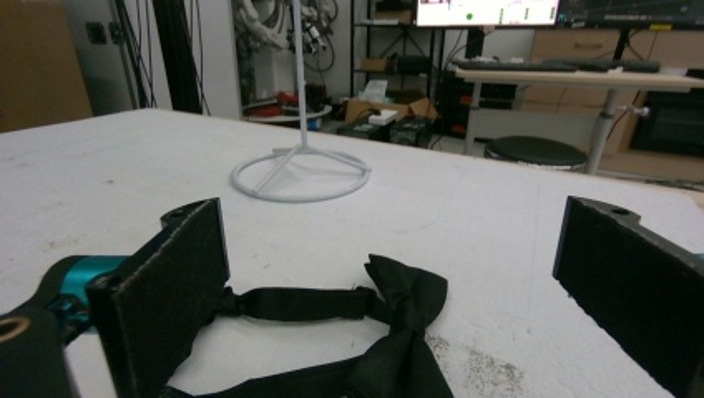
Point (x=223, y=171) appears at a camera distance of 375 mm.
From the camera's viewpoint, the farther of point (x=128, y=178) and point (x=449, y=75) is point (x=449, y=75).
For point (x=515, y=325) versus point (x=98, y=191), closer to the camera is point (x=515, y=325).
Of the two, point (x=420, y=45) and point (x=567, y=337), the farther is point (x=420, y=45).
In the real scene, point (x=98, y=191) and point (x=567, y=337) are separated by 375 mm, point to point.
